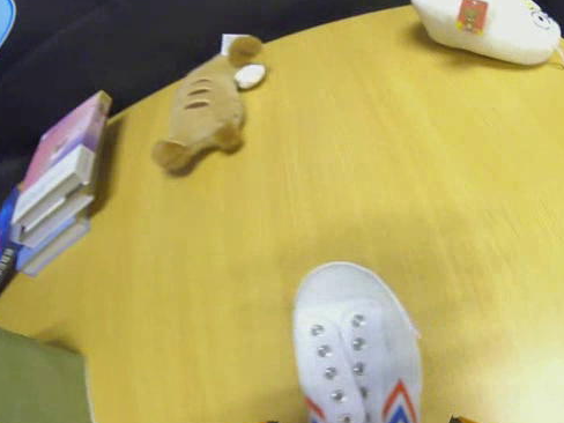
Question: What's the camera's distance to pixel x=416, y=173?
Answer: 0.344m.

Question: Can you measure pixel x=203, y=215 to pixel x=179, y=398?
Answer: 0.230m.

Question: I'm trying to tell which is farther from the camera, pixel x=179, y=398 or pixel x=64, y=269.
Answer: Pixel x=64, y=269.

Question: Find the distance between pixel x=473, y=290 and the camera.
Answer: 0.257m.

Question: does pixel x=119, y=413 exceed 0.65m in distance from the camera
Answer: No.

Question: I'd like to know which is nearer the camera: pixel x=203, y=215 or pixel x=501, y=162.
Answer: Pixel x=501, y=162.

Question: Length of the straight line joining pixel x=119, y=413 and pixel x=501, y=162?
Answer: 0.500m.

